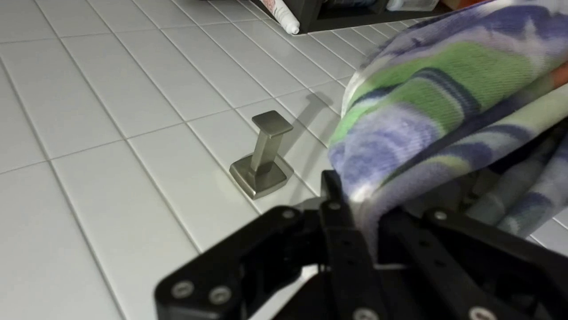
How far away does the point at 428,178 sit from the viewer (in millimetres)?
121

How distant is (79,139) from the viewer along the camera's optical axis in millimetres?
353

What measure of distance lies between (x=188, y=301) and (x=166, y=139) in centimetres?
33.2

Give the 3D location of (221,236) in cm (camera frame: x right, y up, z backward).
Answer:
(-6.2, -7.5, -31.9)

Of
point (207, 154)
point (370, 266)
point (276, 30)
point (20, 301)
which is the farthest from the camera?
point (276, 30)

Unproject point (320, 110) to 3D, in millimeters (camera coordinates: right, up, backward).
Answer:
(56, 78, -512)

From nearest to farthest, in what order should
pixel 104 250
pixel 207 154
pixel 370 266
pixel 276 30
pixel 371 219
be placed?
pixel 370 266 → pixel 371 219 → pixel 104 250 → pixel 207 154 → pixel 276 30

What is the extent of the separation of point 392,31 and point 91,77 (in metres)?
0.721

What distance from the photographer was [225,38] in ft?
1.945

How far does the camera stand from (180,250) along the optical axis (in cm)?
29.9

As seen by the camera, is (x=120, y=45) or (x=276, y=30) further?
(x=276, y=30)

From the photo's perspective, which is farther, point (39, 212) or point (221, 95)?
point (221, 95)

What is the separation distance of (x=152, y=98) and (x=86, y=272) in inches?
9.45

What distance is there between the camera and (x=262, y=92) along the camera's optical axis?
505mm

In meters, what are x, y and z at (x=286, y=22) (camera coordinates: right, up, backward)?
(0.004, 0.278, -0.658)

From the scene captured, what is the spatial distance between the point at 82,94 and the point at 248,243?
15.55 inches

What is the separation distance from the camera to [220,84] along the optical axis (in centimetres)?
49.0

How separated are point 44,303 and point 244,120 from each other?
28.9cm

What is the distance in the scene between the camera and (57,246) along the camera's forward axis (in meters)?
0.273

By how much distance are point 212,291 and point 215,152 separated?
1.044 ft

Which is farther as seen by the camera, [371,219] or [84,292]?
[84,292]

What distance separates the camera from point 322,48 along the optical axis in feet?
2.208

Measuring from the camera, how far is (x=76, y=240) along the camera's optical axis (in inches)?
11.05
